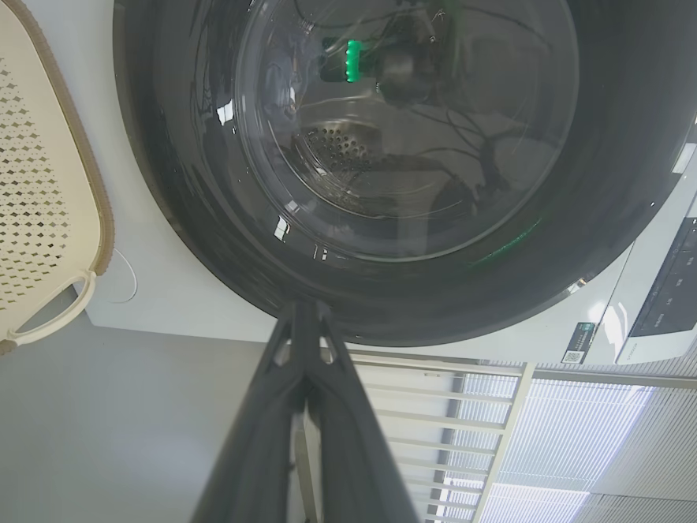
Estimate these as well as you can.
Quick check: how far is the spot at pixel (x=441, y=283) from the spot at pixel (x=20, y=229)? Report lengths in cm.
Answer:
41
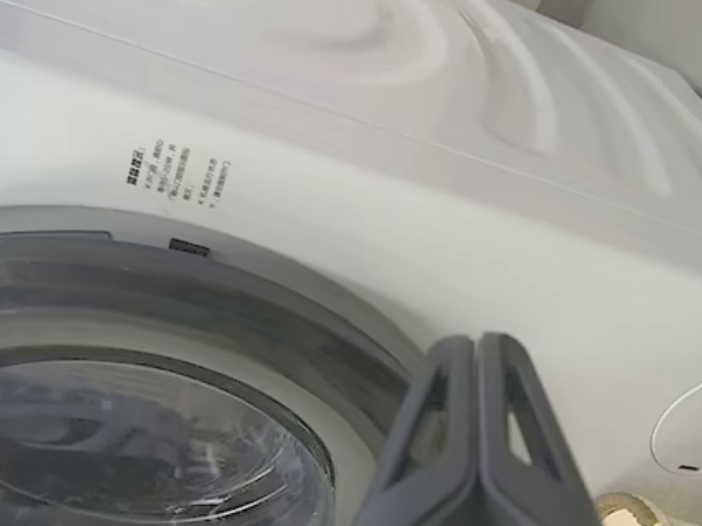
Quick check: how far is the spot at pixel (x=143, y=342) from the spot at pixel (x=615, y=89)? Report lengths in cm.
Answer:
42
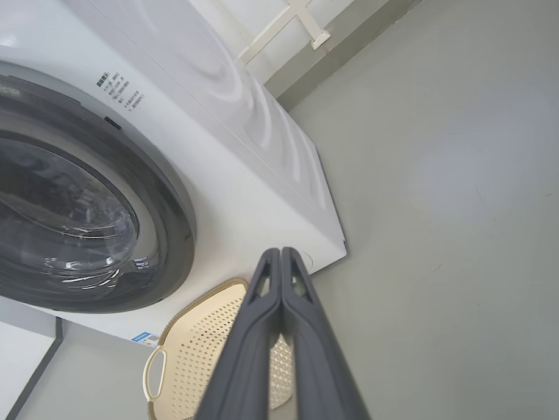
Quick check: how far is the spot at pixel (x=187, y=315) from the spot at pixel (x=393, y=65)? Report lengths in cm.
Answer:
80
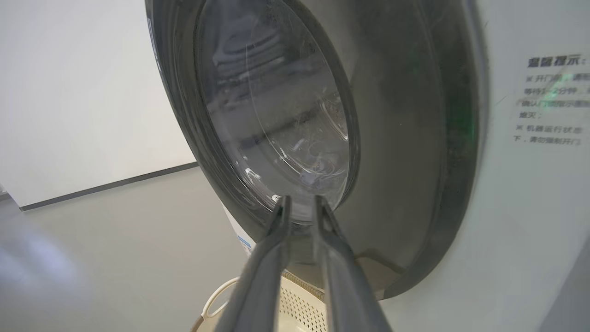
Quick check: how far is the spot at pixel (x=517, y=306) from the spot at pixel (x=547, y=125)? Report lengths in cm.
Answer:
12
